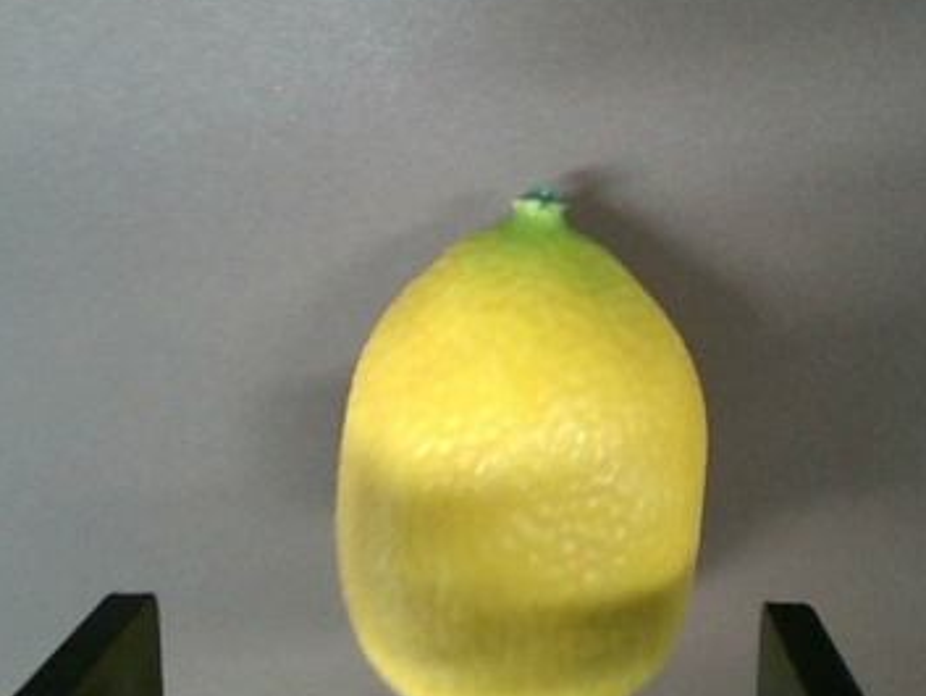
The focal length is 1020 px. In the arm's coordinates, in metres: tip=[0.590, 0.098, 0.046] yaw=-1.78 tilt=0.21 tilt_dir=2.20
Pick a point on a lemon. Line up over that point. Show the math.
Lemon: pixel (520, 479)
Going straight down, the gripper lands at: (461, 651)
Offset right in the image ≈ 0.010 m
Offset up in the image ≈ 0.033 m
Image right, in the arm's axes = (cos(yaw), sin(yaw)) = (cos(-1.78), sin(-1.78)) = (-0.208, -0.978)
Image up, in the arm's axes = (-sin(yaw), cos(yaw)) = (0.978, -0.208)
Move = offset right × image right + offset up × image up = 0.010 × (-0.208, -0.978) + 0.033 × (0.978, -0.208) = (0.030, -0.017) m
New position = tip + move = (0.590, 0.098) + (0.030, -0.017) = (0.620, 0.081) m
Length of the move = √(0.030² + (-0.017)²) = 0.034 m
Lined up before the move (within 0.02 m)? 0.034 ≥ 0.02, so no
